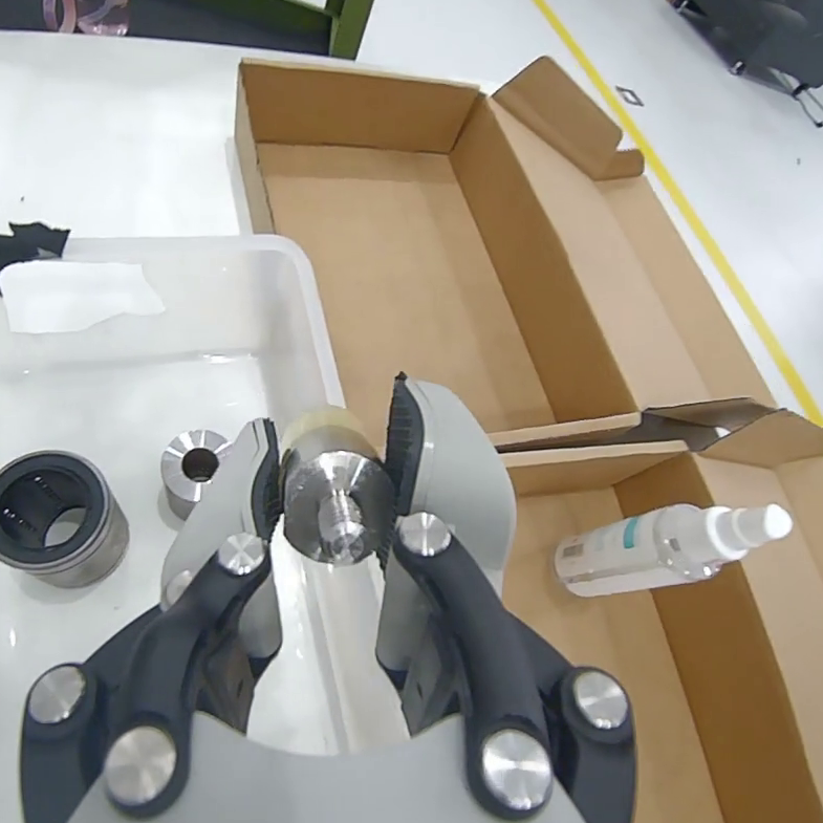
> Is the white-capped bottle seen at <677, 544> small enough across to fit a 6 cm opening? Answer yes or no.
Yes.
